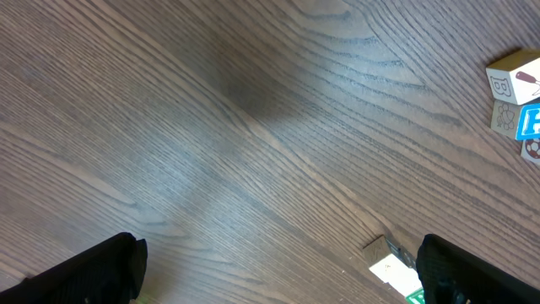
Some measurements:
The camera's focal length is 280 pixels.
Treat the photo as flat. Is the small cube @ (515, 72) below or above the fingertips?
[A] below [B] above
B
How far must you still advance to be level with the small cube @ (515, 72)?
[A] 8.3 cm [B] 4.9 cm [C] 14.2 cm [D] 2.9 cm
C
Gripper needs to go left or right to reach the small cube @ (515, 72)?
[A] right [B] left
A
